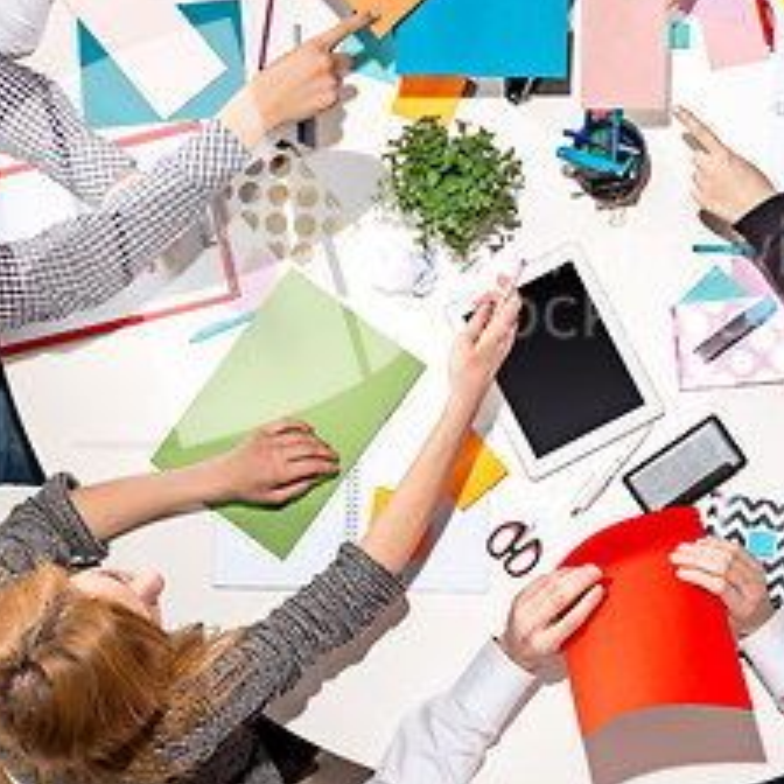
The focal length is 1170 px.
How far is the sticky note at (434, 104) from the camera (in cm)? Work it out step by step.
Edges: (390, 110), (470, 80)
Real span across the line of sight: about 11.9 cm
Span in the image = sqrt((470 - 390)^2 + (110 - 80)^2) = 85 px
Depth = focal length * real span / span in the image = 1170 * 11.9 / 85 = 163.8 cm
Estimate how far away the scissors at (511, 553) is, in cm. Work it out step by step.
Edges: (514, 520), (514, 578)
Real span across the line of sight: about 7.6 cm
Span in the image = 578 - 520 = 58 px
Depth = focal length * real span / span in the image = 1170 * 7.6 / 58 = 153.3 cm
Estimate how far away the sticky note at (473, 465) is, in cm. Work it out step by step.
Edges: (448, 497), (497, 456)
Real span across the line of sight: about 8.4 cm
Span in the image = sqrt((497 - 448)^2 + (497 - 456)^2) = 64 px
Depth = focal length * real span / span in the image = 1170 * 8.4 / 64 = 153.6 cm
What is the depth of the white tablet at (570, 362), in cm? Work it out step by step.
Edges: (528, 264), (618, 438)
Real span across the line of sight: about 26.0 cm
Span in the image = sqrt((618 - 528)^2 + (438 - 264)^2) = 196 px
Depth = focal length * real span / span in the image = 1170 * 26.0 / 196 = 155.2 cm
